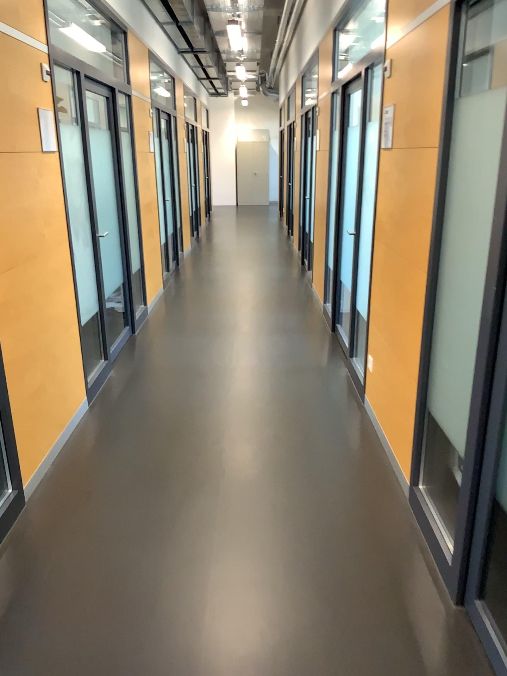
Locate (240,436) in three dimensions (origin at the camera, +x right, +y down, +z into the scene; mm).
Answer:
(-70, 608, 3246)

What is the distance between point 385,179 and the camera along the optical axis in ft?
10.1

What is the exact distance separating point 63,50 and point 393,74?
70.6 inches

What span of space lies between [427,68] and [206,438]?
2164 millimetres

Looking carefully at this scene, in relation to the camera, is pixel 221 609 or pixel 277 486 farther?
pixel 277 486

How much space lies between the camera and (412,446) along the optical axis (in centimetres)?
263

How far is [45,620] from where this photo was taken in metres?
1.97

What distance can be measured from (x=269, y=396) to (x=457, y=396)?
1.84m

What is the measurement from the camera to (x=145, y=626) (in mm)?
1944

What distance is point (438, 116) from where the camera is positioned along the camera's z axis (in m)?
2.16

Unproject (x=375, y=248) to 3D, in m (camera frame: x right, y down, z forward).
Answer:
(0.72, -0.48, 3.31)

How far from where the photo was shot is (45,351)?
9.31 ft

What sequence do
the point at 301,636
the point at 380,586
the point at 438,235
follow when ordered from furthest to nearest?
the point at 438,235, the point at 380,586, the point at 301,636

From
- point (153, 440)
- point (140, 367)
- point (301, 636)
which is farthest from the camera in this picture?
point (140, 367)

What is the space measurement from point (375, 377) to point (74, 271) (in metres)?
1.87

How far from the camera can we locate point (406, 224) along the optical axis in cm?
271

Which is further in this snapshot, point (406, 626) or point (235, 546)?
point (235, 546)

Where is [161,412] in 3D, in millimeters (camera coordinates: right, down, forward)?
(-578, 515, 3555)

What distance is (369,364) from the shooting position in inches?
132

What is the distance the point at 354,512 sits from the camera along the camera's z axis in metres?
2.55

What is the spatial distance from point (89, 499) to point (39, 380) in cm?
63

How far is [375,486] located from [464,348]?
1.05m

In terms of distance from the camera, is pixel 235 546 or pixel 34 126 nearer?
pixel 235 546
